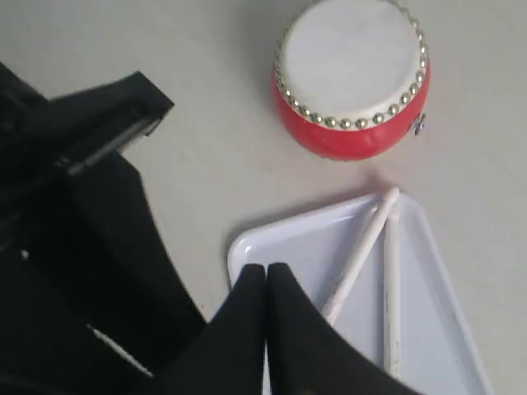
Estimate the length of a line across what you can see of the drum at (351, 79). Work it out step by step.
Physical span ≈ 13.5 cm
Edge pixels: (272, 79), (429, 79)
Span in the image = 429 - 272 = 157 px
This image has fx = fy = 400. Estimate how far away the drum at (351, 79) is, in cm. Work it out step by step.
Distance from the camera = focal length * physical span / span in the image = 400 * 13.5 / 157 = 34.4 cm
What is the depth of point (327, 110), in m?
0.339
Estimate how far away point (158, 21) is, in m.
0.529
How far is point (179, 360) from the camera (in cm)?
7.1
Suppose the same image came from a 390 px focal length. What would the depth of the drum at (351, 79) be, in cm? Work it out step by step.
Distance from the camera = focal length * physical span / span in the image = 390 * 13.5 / 157 = 33.5 cm
